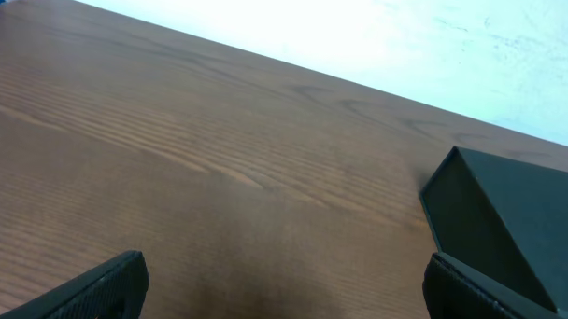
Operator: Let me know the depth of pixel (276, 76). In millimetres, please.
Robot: About 542 millimetres from the camera.
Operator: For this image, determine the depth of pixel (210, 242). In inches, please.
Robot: It's about 10.4 inches away.
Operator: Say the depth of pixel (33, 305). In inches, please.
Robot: Close to 2.4 inches.
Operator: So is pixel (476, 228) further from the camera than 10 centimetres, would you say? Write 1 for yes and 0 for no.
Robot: 1
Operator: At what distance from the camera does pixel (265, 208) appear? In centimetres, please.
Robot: 30.7 centimetres or so.
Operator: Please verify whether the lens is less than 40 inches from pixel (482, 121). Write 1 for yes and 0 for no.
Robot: 1
